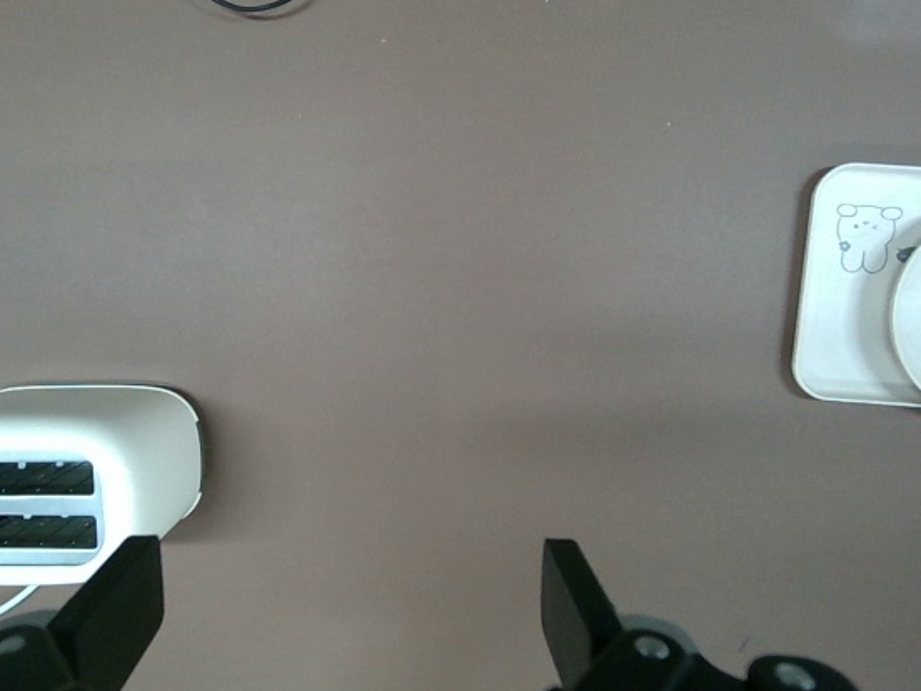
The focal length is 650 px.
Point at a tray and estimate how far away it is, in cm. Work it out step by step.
Location: (850, 301)
Edge pixels: (855, 164), (855, 403)
Span in the image = 403 − 164 = 239 px
True span ≈ 22.4 cm
Distance = focal length × true span ÷ span in the image = 650 × 22.4 ÷ 239 = 60.9 cm
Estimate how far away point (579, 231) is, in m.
0.612
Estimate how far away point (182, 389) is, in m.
0.636
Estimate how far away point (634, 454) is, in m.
0.626
